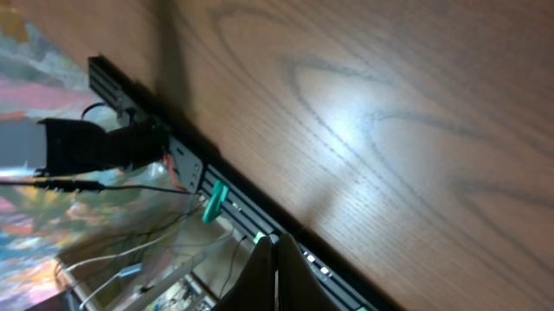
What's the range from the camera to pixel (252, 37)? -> 301 millimetres.
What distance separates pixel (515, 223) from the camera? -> 221 millimetres.
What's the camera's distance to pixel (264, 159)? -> 350 millimetres.
